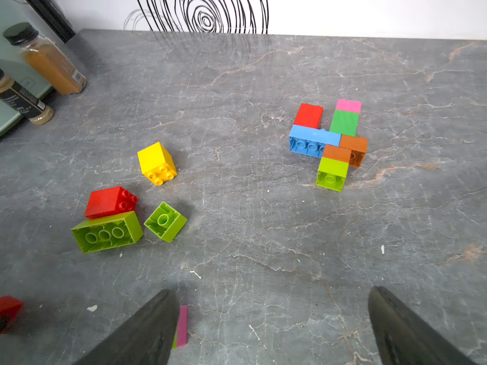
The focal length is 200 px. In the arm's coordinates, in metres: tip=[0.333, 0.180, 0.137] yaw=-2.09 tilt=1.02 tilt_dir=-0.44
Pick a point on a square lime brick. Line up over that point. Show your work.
Square lime brick: pixel (166, 221)
Going straight down, the gripper lands at: (290, 308)
Gap right in the image ≈ -0.149 m
Gap up in the image ≈ 0.086 m
Image right, in the arm's axes = (cos(yaw), sin(yaw)) = (cos(-2.09), sin(-2.09)) = (-0.496, -0.868)
Image up, in the arm's axes = (-sin(yaw), cos(yaw)) = (0.868, -0.496)
Move = gap right × image right + gap up × image up = -0.149 × (-0.496, -0.868) + 0.086 × (0.868, -0.496) = (0.149, 0.087) m
Target = tip + move = (0.333, 0.180) + (0.149, 0.087) = (0.482, 0.267) m
Distance to move = √(0.149² + 0.087²) = 0.173 m
Already lined up (within 0.02 m)? 0.173 ≥ 0.02, so no
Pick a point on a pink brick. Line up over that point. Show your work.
Pink brick: pixel (347, 105)
Going straight down, the gripper lands at: (290, 308)
Gap right in the image ≈ 0.087 m
Gap up in the image ≈ 0.223 m
Image right, in the arm's axes = (cos(yaw), sin(yaw)) = (cos(-2.09), sin(-2.09)) = (-0.496, -0.868)
Image up, in the arm's axes = (-sin(yaw), cos(yaw)) = (0.868, -0.496)
Move = gap right × image right + gap up × image up = 0.087 × (-0.496, -0.868) + 0.223 × (0.868, -0.496) = (0.150, -0.186) m
Target = tip + move = (0.333, 0.180) + (0.150, -0.186) = (0.483, -0.006) m
Distance to move = √(0.150² + (-0.186)²) = 0.239 m
Already lined up (within 0.02 m)? 0.239 ≥ 0.02, so no
